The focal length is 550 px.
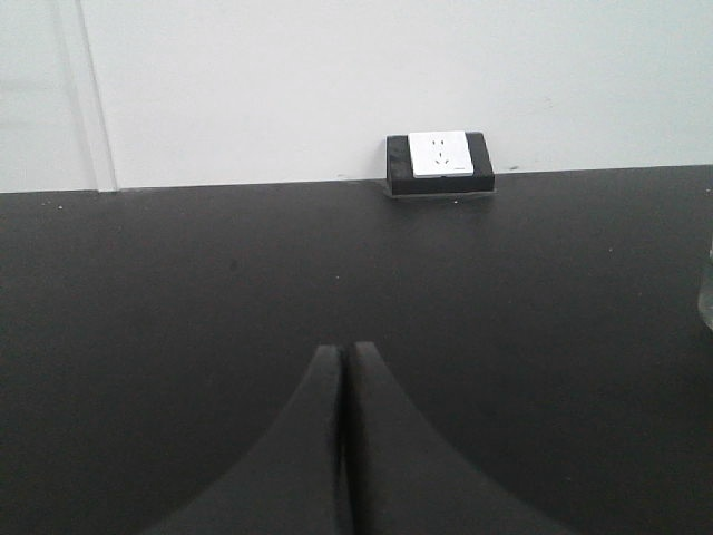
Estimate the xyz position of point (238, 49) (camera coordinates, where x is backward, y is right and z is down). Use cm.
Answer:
(-78.3, -15.1, -27.7)

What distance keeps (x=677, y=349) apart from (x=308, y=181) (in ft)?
1.874

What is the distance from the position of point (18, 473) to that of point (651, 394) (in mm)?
401

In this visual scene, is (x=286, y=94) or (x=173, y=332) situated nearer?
(x=173, y=332)

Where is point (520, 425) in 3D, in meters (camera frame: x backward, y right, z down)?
(-0.347, 0.111, 0.115)

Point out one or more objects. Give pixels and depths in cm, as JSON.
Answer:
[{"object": "jar", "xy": [707, 294], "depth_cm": 46.1}]

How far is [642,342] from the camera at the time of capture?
426mm

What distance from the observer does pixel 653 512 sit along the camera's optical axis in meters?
0.286

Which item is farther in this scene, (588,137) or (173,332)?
(588,137)

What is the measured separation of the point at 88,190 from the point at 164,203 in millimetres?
160

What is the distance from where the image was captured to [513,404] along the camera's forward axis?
1.199ft

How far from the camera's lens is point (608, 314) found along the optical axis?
1.527 feet

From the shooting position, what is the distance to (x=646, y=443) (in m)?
0.330

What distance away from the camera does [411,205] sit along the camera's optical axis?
0.738 metres

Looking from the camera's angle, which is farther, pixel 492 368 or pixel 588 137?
pixel 588 137

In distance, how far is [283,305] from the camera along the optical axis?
19.55 inches

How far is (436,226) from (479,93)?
271 mm

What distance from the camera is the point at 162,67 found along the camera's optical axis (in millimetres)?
788
